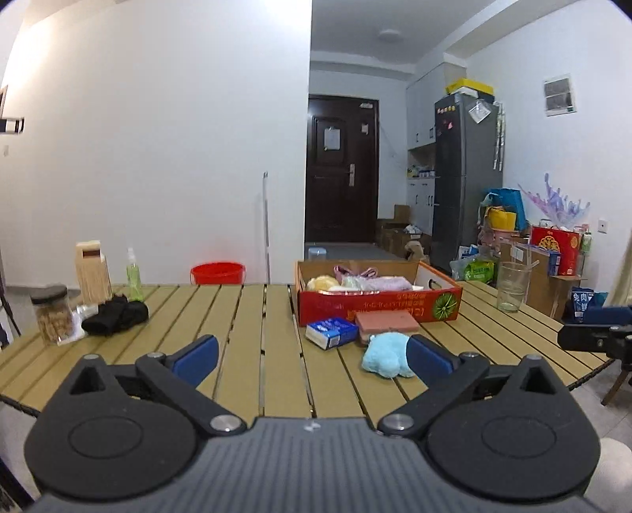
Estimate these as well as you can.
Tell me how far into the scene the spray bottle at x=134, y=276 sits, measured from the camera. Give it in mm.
609 mm.
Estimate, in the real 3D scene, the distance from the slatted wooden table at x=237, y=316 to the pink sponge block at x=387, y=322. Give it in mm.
290 mm.
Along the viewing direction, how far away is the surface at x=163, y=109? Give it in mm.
1556 mm.
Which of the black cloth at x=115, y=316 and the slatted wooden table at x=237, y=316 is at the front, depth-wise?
The black cloth.
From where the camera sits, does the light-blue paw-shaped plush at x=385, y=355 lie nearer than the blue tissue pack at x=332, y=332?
Yes.
